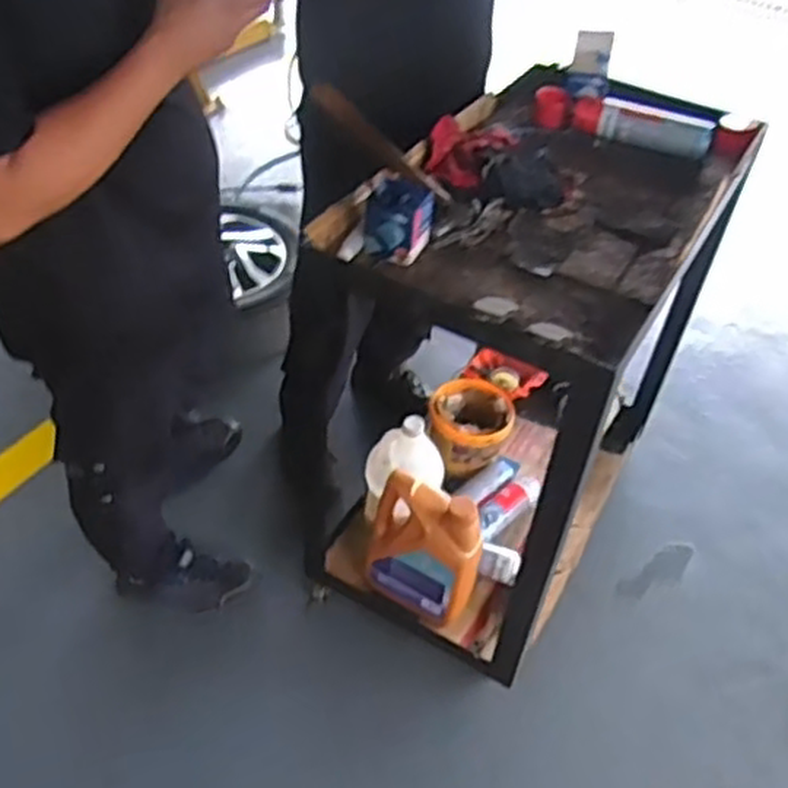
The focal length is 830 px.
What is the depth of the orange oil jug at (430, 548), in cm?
152.0
